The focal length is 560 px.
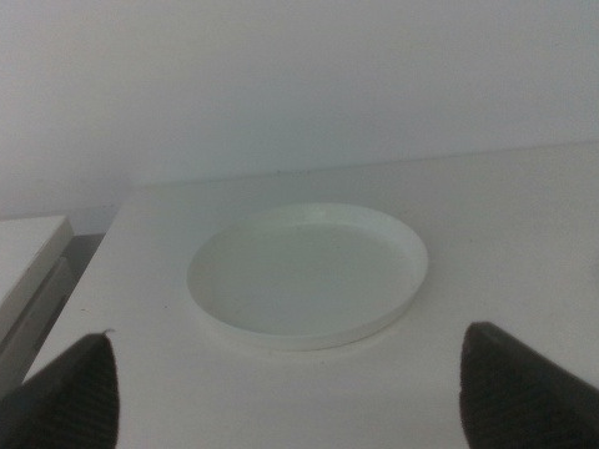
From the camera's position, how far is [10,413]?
8.3 centimetres

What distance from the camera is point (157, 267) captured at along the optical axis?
48.4 centimetres

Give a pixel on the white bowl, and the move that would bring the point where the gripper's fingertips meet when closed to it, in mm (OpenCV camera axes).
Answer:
[308,275], offset (10, 9, 329)

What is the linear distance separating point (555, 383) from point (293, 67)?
0.52 meters

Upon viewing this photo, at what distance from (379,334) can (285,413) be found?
0.09 metres

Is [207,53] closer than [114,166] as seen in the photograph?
Yes

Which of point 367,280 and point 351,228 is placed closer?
point 367,280

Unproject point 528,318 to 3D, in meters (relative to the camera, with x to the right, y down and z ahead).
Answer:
(0.151, 0.062, 0.384)

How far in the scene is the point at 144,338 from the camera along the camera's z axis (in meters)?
0.40

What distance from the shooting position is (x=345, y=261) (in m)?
0.46

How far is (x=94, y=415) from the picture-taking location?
103 millimetres

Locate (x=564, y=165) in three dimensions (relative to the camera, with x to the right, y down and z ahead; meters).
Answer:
(0.262, -0.059, 0.577)

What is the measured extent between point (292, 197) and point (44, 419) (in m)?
0.50

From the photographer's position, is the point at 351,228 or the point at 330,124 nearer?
the point at 351,228

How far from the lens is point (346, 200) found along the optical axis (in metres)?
0.56

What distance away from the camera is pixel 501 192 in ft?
1.77

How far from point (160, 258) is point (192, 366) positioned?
0.493 ft

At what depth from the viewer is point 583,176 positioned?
1.811 feet
